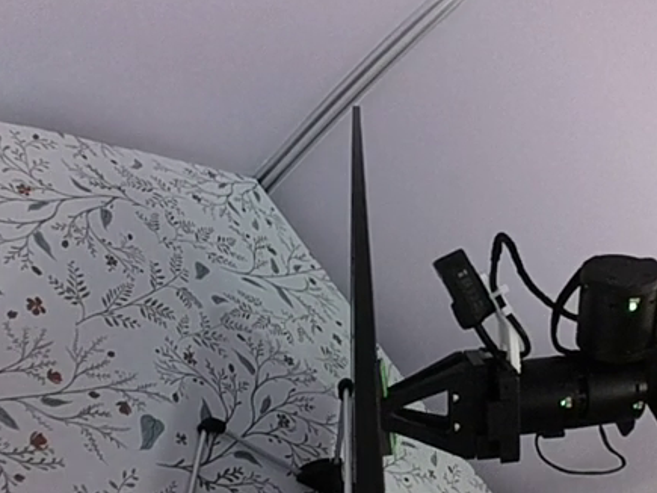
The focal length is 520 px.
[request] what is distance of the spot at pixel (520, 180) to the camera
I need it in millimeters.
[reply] 708 millimeters
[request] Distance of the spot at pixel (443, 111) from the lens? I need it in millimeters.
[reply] 767 millimeters
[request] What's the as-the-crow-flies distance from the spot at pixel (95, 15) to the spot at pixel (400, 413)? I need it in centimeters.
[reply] 46.3 centimeters
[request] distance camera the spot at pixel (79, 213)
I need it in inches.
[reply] 17.7 inches
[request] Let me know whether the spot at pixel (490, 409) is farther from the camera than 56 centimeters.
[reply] no
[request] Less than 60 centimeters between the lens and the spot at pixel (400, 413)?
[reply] yes
